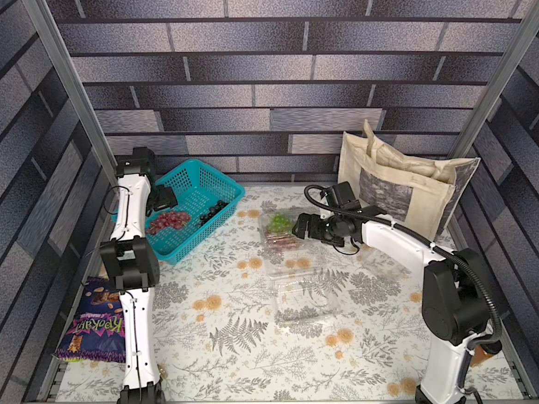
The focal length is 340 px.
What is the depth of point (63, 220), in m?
0.94
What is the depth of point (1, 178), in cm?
70.8
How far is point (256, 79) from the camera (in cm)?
97.6
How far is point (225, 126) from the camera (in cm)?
109.5
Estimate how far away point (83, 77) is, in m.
0.96
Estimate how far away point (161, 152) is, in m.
1.18
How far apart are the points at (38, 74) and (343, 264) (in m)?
0.96
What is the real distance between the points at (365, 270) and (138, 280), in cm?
64.8
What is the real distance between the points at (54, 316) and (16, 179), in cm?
38.4
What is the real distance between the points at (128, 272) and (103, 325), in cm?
24.5
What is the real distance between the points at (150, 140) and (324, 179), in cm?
63.5
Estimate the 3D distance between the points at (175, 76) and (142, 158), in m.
0.27
